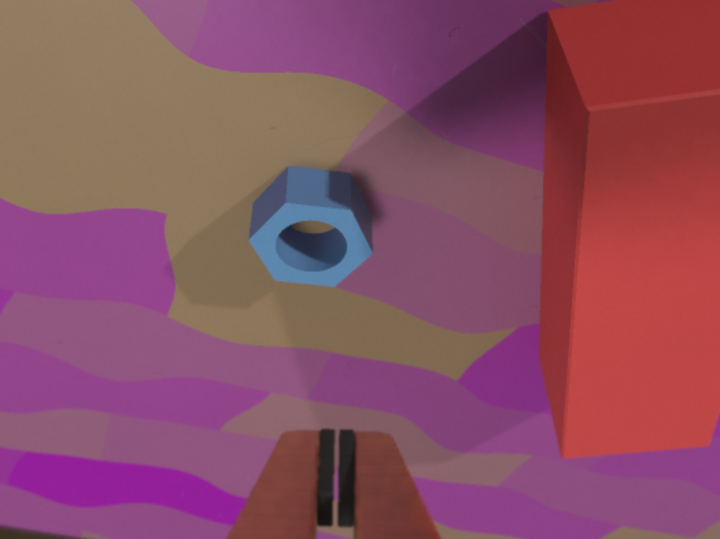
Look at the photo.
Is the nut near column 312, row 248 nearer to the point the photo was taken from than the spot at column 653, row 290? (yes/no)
no
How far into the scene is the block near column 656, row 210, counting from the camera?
148 mm
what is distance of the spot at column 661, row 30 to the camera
144 mm
